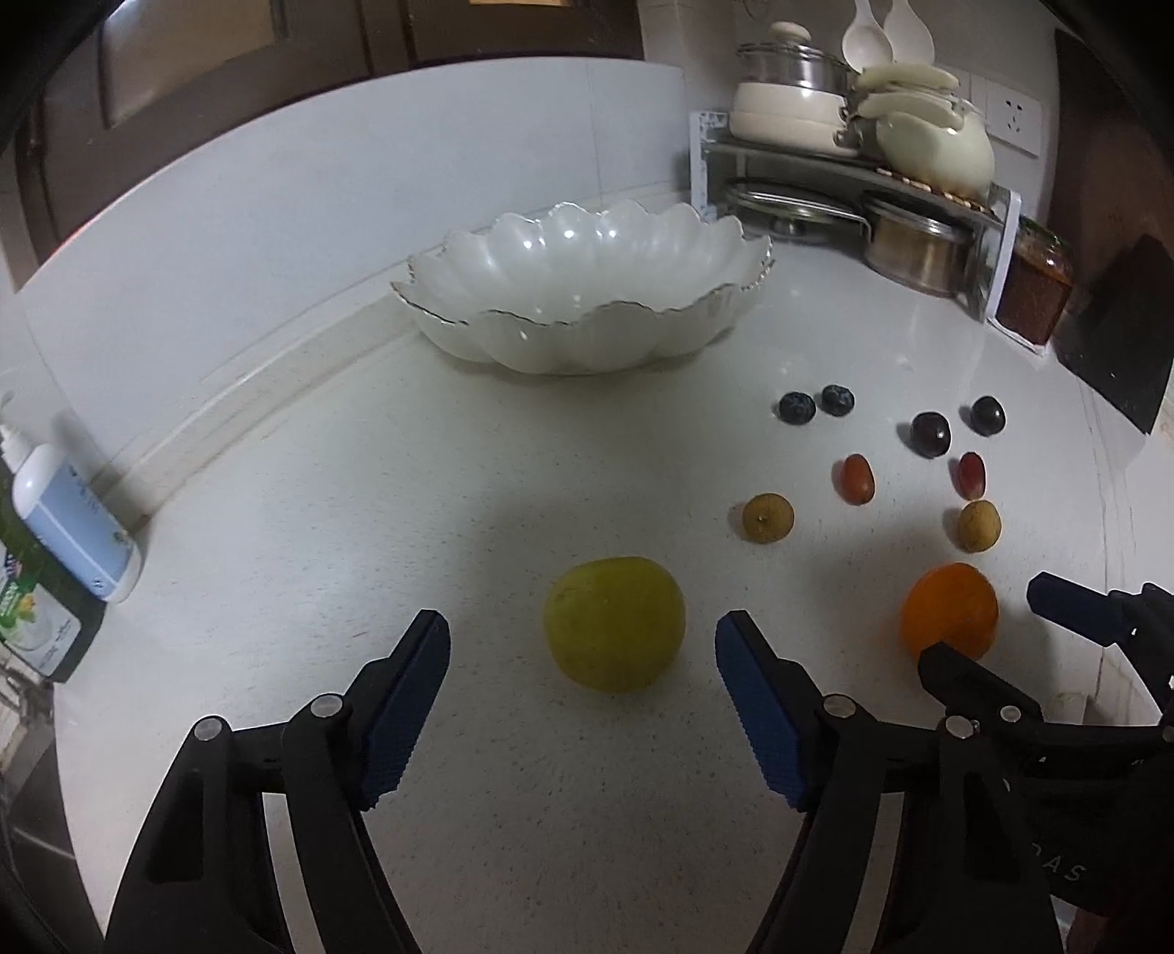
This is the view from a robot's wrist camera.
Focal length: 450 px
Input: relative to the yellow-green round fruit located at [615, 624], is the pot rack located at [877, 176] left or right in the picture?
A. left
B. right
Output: B
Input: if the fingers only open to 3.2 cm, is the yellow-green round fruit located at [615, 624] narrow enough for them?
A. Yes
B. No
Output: B
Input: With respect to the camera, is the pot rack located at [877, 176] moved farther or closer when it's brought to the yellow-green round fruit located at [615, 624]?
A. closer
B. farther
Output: A
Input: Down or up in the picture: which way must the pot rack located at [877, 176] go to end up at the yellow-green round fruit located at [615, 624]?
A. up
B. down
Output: B
